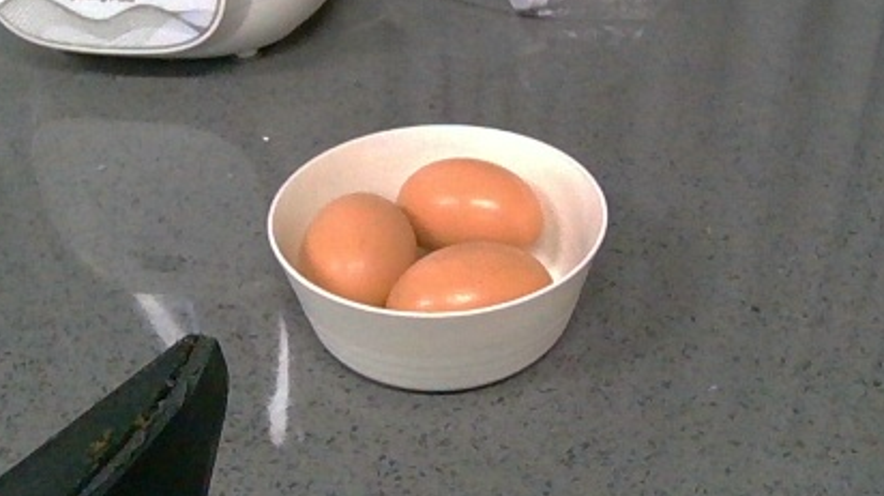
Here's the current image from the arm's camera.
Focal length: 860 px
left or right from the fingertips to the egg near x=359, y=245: Left.
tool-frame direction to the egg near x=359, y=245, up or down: Down.
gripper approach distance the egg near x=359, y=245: 6.5 inches.
